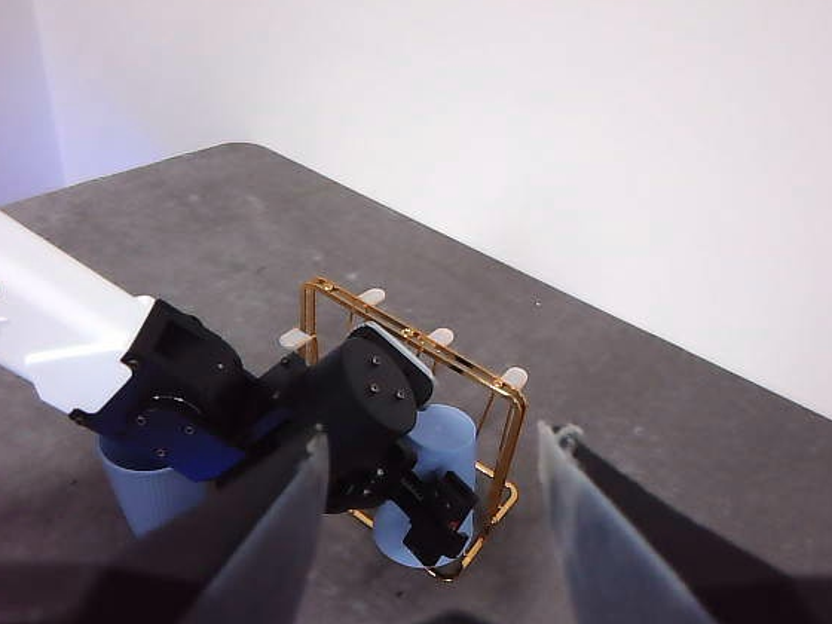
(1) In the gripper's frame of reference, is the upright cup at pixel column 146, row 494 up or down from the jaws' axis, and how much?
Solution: 8.8 inches down
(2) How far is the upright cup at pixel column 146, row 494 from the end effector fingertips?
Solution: around 17.1 inches
